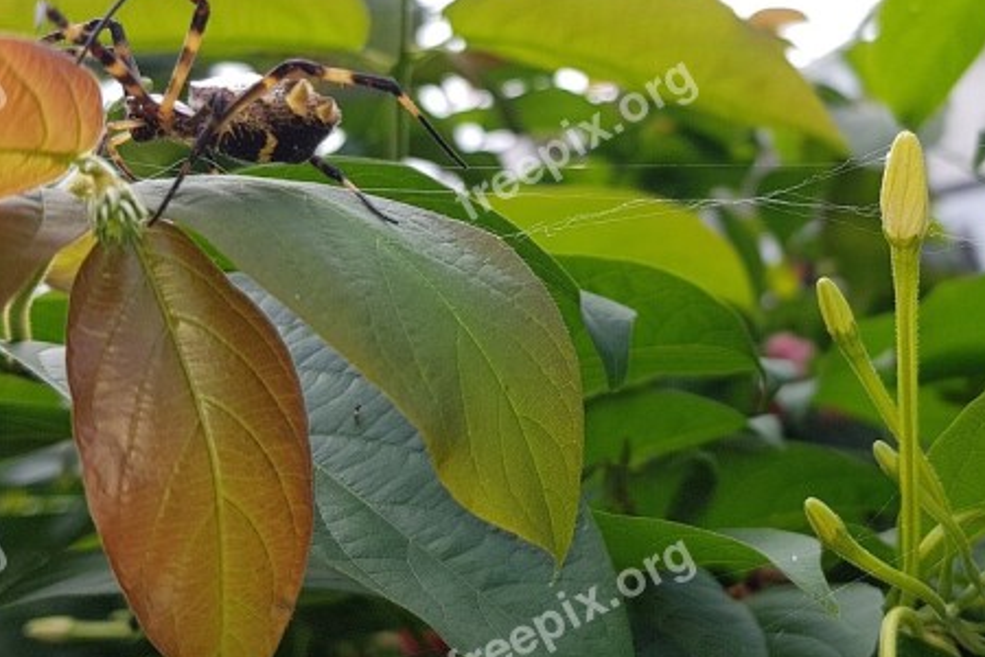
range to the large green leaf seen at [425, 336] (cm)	24
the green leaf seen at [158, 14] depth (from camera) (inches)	15
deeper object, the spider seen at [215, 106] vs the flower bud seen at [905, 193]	spider
